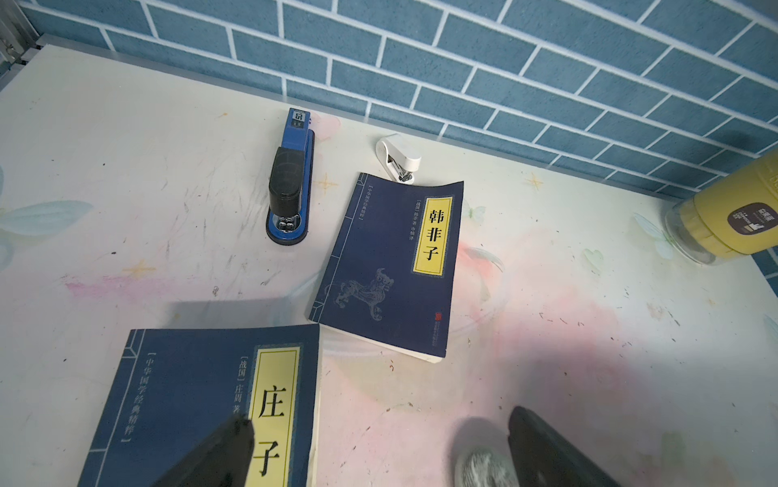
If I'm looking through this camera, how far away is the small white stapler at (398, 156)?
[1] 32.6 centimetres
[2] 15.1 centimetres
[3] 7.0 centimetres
[1] 32.6 centimetres
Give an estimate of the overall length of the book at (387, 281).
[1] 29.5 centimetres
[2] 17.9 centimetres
[2] 17.9 centimetres
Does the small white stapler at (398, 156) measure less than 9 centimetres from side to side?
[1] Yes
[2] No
[1] Yes
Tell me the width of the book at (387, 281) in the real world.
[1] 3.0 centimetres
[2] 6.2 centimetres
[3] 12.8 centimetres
[3] 12.8 centimetres
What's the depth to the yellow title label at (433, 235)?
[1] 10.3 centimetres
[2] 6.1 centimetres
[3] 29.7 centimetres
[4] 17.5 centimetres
[3] 29.7 centimetres
